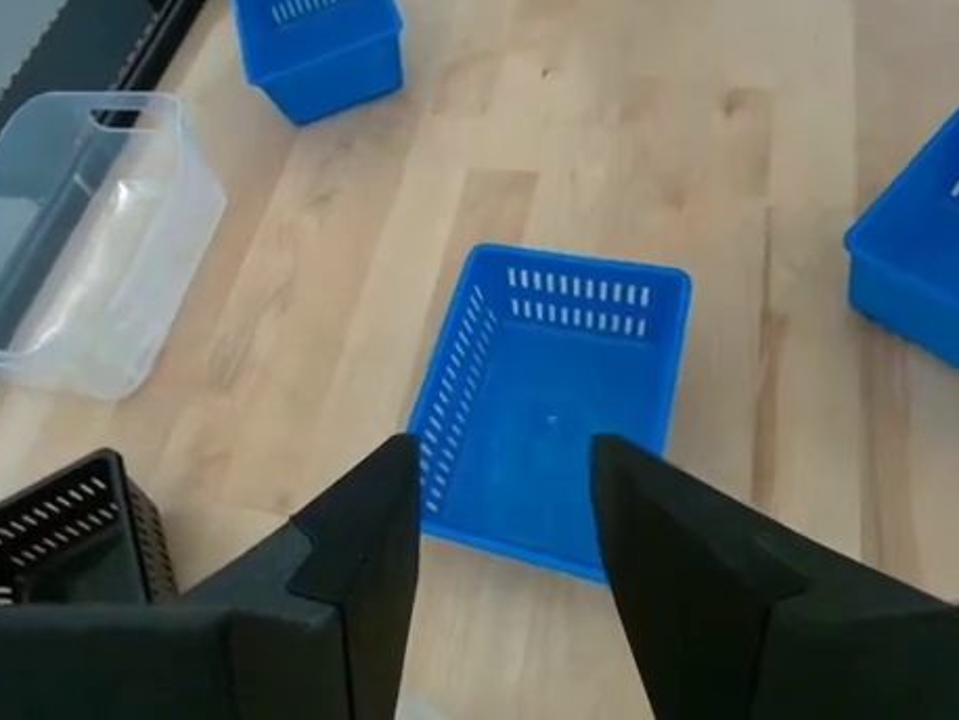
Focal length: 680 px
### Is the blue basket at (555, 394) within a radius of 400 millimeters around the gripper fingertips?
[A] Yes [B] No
A

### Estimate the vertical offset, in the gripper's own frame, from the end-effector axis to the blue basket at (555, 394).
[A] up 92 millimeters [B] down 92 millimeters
B

